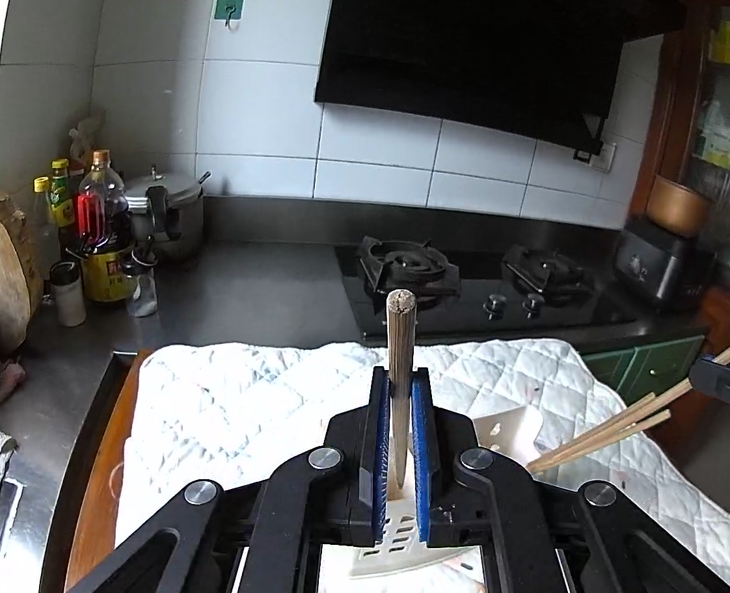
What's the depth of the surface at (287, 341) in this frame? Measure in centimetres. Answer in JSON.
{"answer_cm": 67.8}

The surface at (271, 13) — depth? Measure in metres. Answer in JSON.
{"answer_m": 0.796}

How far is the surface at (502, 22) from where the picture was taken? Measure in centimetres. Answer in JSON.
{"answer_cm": 81.2}

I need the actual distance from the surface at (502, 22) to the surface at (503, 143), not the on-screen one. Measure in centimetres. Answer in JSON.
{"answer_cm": 37.0}

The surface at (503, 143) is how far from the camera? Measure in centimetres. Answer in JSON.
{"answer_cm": 107.3}

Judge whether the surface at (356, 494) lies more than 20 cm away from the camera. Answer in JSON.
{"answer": false}

